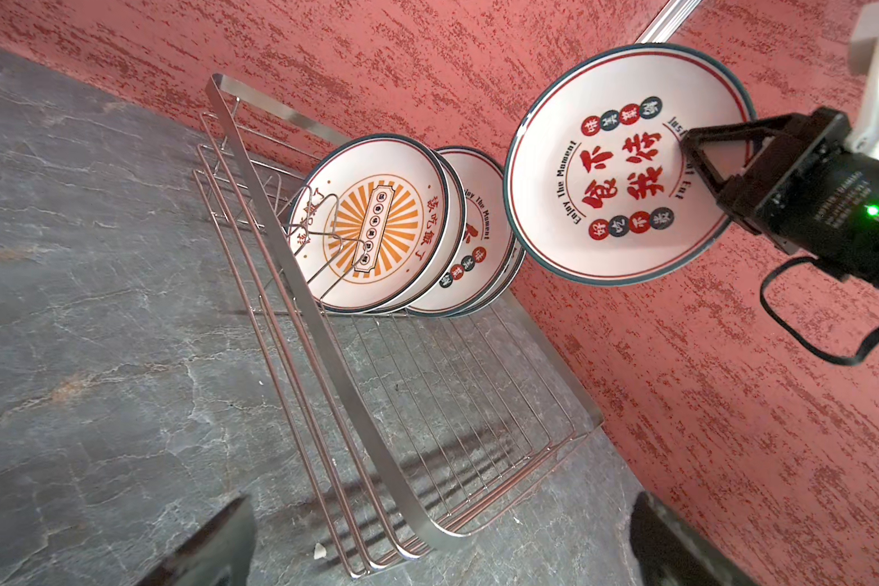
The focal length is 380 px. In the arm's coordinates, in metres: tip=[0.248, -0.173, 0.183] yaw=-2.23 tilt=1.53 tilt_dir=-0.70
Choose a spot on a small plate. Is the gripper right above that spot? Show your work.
Small plate: at (608, 162)
Spot straight below the gripper: below the picture
Gap right in the picture ≈ 0.109 m
Gap up in the picture ≈ 0.301 m
Picture right, in the arm's axes = (cos(yaw), sin(yaw)) = (cos(-2.23), sin(-2.23)) = (-0.612, -0.790)
Picture up, in the arm's axes = (-sin(yaw), cos(yaw)) = (0.790, -0.612)
Move = gap right * picture right + gap up * picture up = 0.109 * (-0.612, -0.790) + 0.301 * (0.790, -0.612) = (0.171, -0.270) m
Goal = tip + move = (0.248, -0.173) + (0.171, -0.270) = (0.419, -0.443) m
Distance to move = sqrt(0.171^2 + (-0.270)^2) = 0.320 m
Lined up (within 0.02 m)? 0.320 >= 0.02, so no
